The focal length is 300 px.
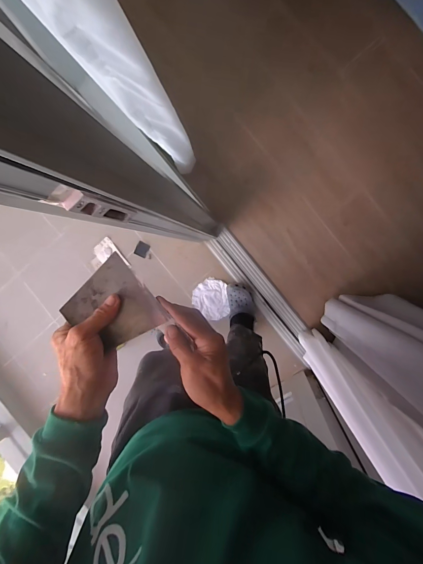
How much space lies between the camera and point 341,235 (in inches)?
48.58

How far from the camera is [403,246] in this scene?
3.891 ft

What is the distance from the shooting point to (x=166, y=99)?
745 millimetres

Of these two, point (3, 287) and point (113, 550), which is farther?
point (3, 287)

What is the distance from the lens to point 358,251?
122.7cm

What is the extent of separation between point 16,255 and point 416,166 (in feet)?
5.765

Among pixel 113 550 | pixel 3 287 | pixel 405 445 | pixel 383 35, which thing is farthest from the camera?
pixel 3 287

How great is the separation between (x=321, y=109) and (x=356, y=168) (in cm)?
28.7

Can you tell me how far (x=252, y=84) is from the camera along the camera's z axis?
50.20 inches

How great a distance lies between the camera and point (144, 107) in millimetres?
761

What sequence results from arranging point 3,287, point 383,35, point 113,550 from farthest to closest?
point 3,287
point 383,35
point 113,550

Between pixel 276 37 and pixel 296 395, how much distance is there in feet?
4.734

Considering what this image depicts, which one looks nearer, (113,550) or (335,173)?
(113,550)

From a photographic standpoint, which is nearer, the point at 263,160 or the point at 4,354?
the point at 263,160

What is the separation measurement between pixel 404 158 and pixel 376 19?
1.689 feet

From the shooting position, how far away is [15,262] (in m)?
1.425

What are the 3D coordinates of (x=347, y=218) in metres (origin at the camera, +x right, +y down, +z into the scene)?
(0.552, -0.258, 1.225)

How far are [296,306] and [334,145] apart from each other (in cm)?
69.0

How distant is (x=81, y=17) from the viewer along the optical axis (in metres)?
0.469

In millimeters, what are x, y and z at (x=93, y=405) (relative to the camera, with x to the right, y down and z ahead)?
(-132, 139, 340)

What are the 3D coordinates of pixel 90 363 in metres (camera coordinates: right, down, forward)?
(-0.133, 0.089, 0.332)

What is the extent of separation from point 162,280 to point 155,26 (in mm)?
1133

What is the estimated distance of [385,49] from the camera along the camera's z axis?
1163 millimetres
